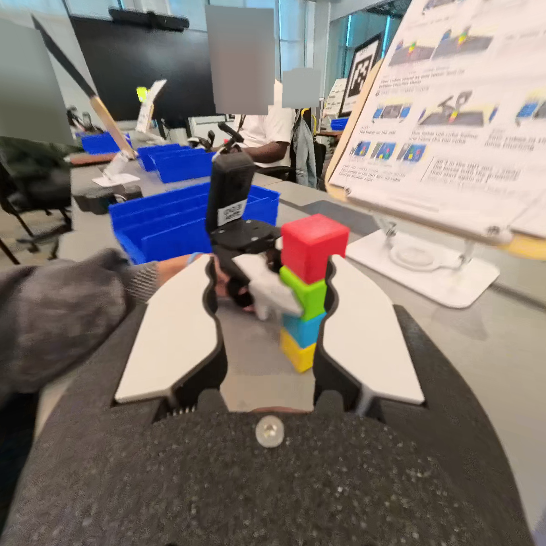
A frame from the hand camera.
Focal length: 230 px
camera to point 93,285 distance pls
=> about 27.6 cm
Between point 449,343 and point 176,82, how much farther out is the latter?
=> about 291.9 cm
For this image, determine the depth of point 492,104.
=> about 26.6 cm
